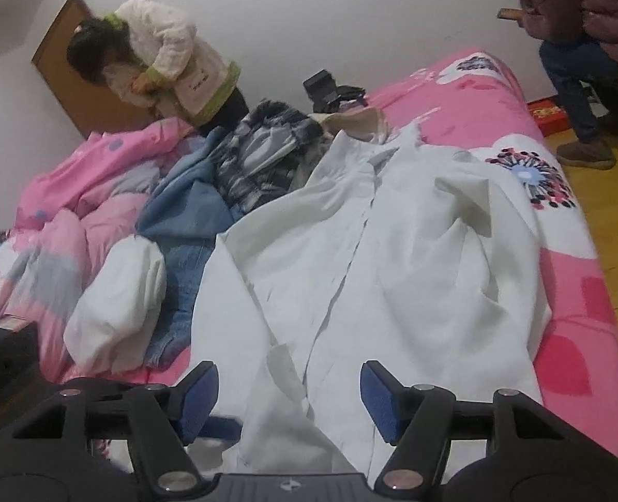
Measured from the camera, pixel x=517, y=27 is 127.0 cm away.
In this image, the depth of pixel x=372, y=58 is roughly 160.0 cm.
The camera sees pixel x=86, y=197 at a depth of 102.4 cm.
The distance between the lens and pixel x=230, y=96 is 154.5 cm.
As far as I can tell, pixel x=320, y=130 is 56.0 cm from the camera.
The depth of pixel x=327, y=147 is 57.9 cm.
